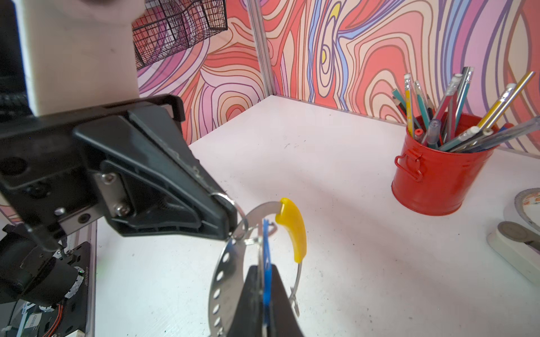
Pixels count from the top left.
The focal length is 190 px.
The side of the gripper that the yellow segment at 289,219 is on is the right.
